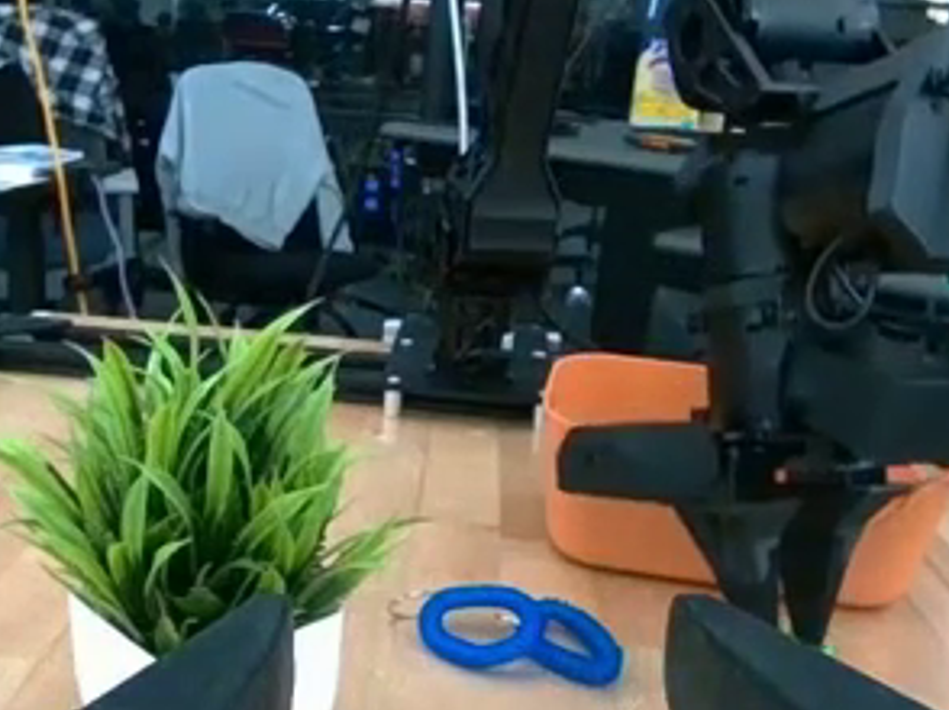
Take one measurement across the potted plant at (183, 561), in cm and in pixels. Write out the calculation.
Physical size ≈ 8.7 cm
Endpoints: (73, 610), (339, 493)
Size in the image = sqrt((339 - 73)^2 + (610 - 493)^2) = 291 px
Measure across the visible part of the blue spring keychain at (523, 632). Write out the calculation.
Physical size ≈ 8.8 cm
Endpoints: (419, 618), (618, 646)
Size in the image = sqrt((618 - 419)^2 + (646 - 618)^2) = 201 px
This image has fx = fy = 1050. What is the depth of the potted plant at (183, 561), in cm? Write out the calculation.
Distance = focal length * physical size / size in the image = 1050 * 8.7 / 291 = 31.4 cm
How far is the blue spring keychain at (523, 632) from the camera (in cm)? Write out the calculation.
Distance = focal length * physical size / size in the image = 1050 * 8.8 / 201 = 46.0 cm
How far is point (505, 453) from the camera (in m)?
0.69
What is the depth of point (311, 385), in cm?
33.3
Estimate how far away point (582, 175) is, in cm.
122.9
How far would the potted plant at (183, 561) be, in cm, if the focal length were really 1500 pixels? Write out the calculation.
Distance = focal length * physical size / size in the image = 1500 * 8.7 / 291 = 44.8 cm
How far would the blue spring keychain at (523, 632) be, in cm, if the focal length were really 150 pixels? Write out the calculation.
Distance = focal length * physical size / size in the image = 150 * 8.8 / 201 = 6.6 cm
